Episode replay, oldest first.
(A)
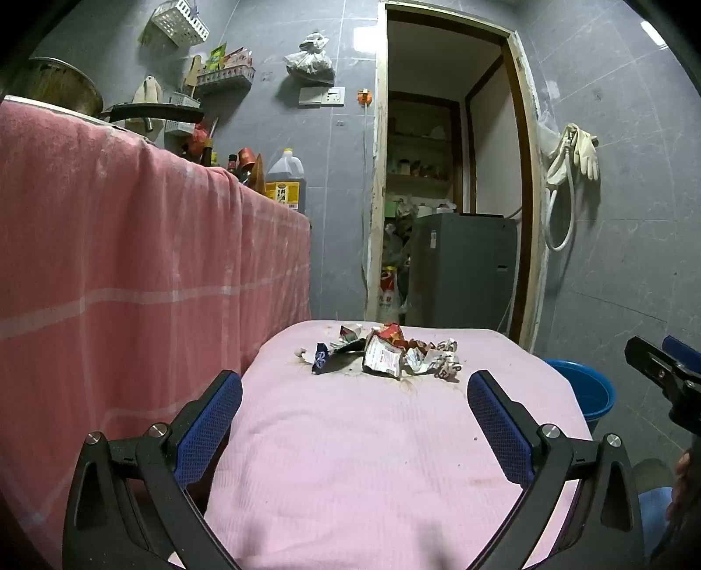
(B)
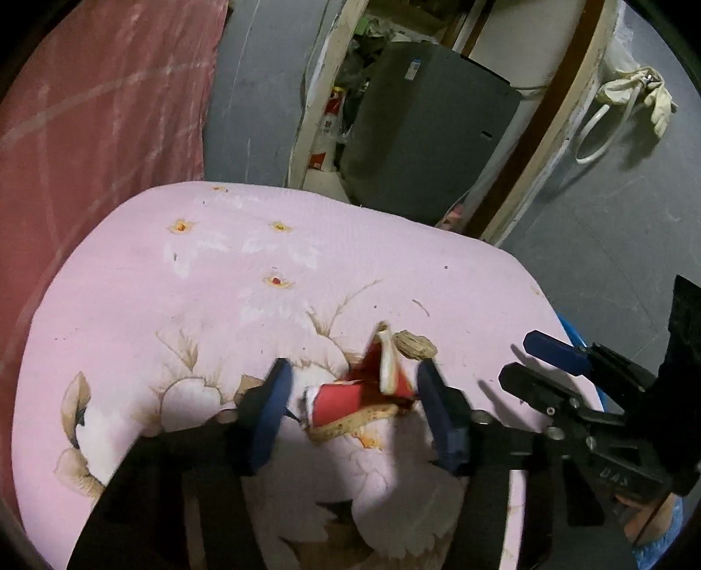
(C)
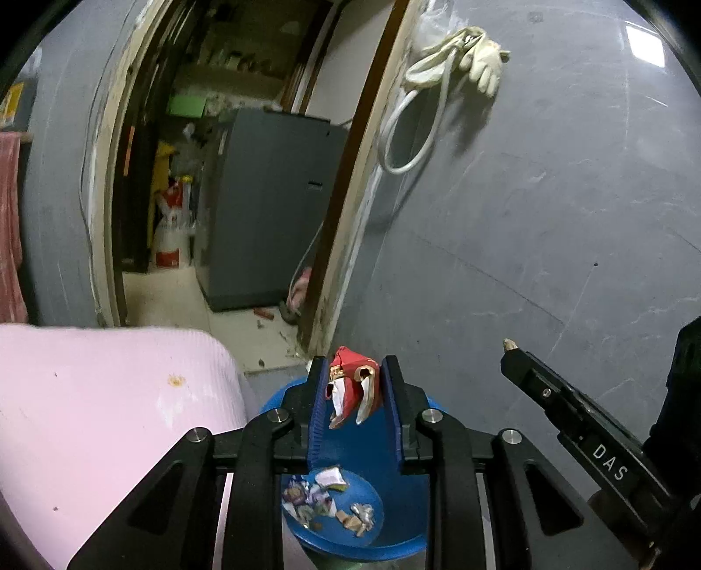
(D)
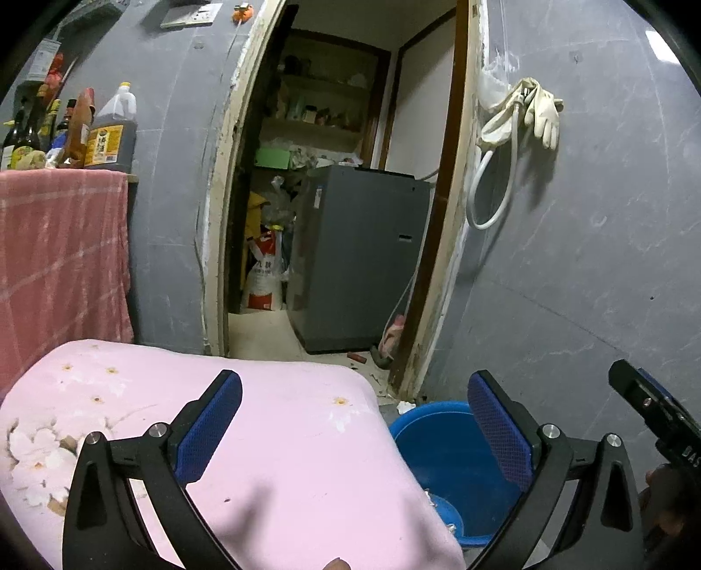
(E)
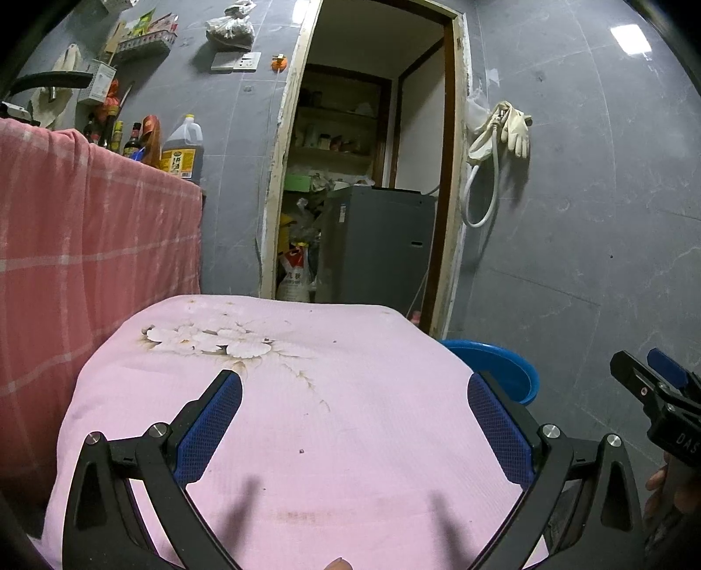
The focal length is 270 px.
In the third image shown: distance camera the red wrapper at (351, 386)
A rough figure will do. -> The range from the camera to the red wrapper at (351, 386) is 0.12 m.
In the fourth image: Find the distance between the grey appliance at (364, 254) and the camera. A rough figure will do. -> Relative to the camera, the grey appliance at (364, 254) sits at a depth of 1.13 m.
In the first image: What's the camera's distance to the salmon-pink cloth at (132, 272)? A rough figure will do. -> The salmon-pink cloth at (132, 272) appears at a camera distance of 0.14 m.
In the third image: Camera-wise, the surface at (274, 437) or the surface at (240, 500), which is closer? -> For the surface at (274, 437) versus the surface at (240, 500), closer to the camera is the surface at (240, 500).
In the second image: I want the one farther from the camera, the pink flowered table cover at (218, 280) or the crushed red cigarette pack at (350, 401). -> For the pink flowered table cover at (218, 280) versus the crushed red cigarette pack at (350, 401), the deeper object is the pink flowered table cover.
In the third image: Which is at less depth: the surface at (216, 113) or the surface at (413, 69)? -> Looking at the surface at (216, 113) and the surface at (413, 69), the camera sits closer to the surface at (413, 69).
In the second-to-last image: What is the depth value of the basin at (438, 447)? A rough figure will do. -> The basin at (438, 447) appears at a camera distance of 0.43 m.
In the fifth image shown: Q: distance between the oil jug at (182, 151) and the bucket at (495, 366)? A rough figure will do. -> Straight-line distance, the oil jug at (182, 151) to the bucket at (495, 366): 1.02 m.
